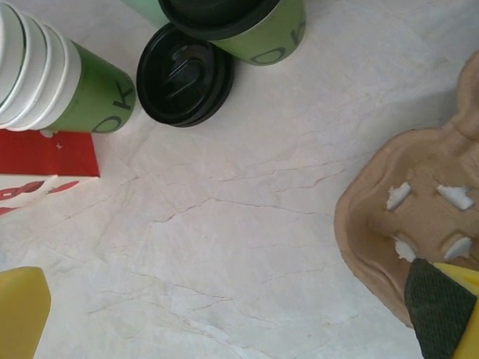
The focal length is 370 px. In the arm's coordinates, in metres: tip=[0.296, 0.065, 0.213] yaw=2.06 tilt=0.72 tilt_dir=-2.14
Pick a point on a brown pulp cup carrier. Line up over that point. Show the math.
Brown pulp cup carrier: pixel (438, 196)
Going straight down, the gripper lands at: (333, 228)
Offset right in the picture: about 0.072 m
Offset up in the picture: about 0.023 m
Picture right, in the arm's axes = (cos(yaw), sin(yaw)) = (cos(2.06), sin(2.06)) = (-0.470, 0.883)
Picture up, in the arm's axes = (-sin(yaw), cos(yaw)) = (-0.883, -0.470)
Move = offset right * picture right + offset up * picture up = 0.072 * (-0.470, 0.883) + 0.023 * (-0.883, -0.470) = (-0.054, 0.053) m
Target = tip + move = (0.296, 0.065) + (-0.054, 0.053) = (0.242, 0.118) m
Length of the move = sqrt((-0.054)^2 + 0.053^2) = 0.076 m
Lined up to begin with (within 0.02 m)? 0.076 >= 0.02, so no
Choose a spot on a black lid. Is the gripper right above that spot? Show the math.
Black lid: pixel (185, 75)
Going straight down, the gripper lands at: (333, 228)
Offset right in the picture: about -0.116 m
Offset up in the picture: about 0.131 m
Picture right, in the arm's axes = (cos(yaw), sin(yaw)) = (cos(2.06), sin(2.06)) = (-0.470, 0.883)
Picture up, in the arm's axes = (-sin(yaw), cos(yaw)) = (-0.883, -0.470)
Move = offset right * picture right + offset up * picture up = -0.116 * (-0.470, 0.883) + 0.131 * (-0.883, -0.470) = (-0.061, -0.164) m
Target = tip + move = (0.296, 0.065) + (-0.061, -0.164) = (0.235, -0.099) m
Length of the move = sqrt((-0.061)^2 + (-0.164)^2) = 0.175 m
Lined up (within 0.02 m)? 0.175 >= 0.02, so no
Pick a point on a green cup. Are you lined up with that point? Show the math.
Green cup: pixel (100, 108)
Going straight down, the gripper lands at: (333, 228)
Offset right in the picture: about -0.178 m
Offset up in the picture: about 0.100 m
Picture right, in the arm's axes = (cos(yaw), sin(yaw)) = (cos(2.06), sin(2.06)) = (-0.470, 0.883)
Picture up, in the arm's axes = (-sin(yaw), cos(yaw)) = (-0.883, -0.470)
Move = offset right * picture right + offset up * picture up = -0.178 * (-0.470, 0.883) + 0.100 * (-0.883, -0.470) = (-0.005, -0.204) m
Target = tip + move = (0.296, 0.065) + (-0.005, -0.204) = (0.291, -0.139) m
Length of the move = sqrt((-0.005)^2 + (-0.204)^2) = 0.204 m
Lined up (within 0.02 m)? 0.204 >= 0.02, so no
